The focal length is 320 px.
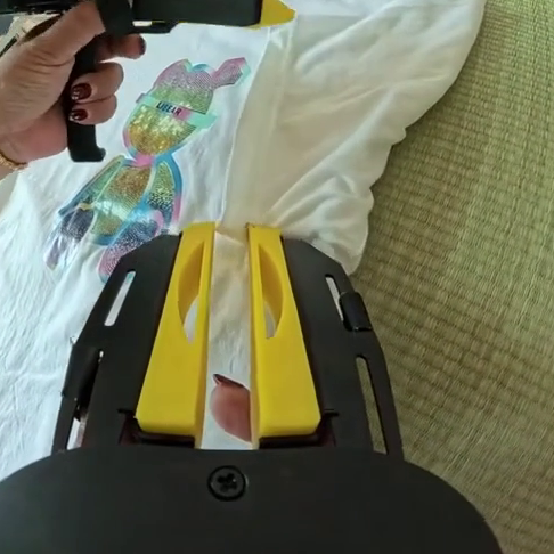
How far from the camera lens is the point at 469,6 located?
173 millimetres

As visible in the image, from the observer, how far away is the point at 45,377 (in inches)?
8.09

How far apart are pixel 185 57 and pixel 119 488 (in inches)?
13.53

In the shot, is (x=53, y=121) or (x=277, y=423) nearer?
(x=277, y=423)

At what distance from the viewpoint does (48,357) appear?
209 mm

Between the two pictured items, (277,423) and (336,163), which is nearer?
(277,423)

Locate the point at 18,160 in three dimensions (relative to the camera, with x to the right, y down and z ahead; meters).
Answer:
(-0.161, -0.070, 0.148)

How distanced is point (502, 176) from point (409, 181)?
5.5 cm

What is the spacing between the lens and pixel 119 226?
22.3 centimetres

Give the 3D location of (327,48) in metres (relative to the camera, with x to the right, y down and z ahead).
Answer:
(0.043, -0.166, 0.197)

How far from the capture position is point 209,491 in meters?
0.047

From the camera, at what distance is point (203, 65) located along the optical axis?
24.9cm

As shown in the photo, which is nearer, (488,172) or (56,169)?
(488,172)

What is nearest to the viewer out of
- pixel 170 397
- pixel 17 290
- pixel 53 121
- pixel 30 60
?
pixel 170 397

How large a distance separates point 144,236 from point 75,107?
99 millimetres

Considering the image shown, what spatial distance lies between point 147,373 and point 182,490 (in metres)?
0.029

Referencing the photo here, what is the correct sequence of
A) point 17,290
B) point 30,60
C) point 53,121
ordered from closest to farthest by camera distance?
point 30,60
point 53,121
point 17,290

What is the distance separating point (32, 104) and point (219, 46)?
199mm

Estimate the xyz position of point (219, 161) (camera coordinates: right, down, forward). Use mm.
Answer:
(-39, -80, 209)

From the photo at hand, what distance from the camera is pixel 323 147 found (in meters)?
0.170

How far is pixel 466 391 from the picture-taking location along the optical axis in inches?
5.26

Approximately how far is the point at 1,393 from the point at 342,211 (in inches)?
12.83

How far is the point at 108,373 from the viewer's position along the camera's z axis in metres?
0.065
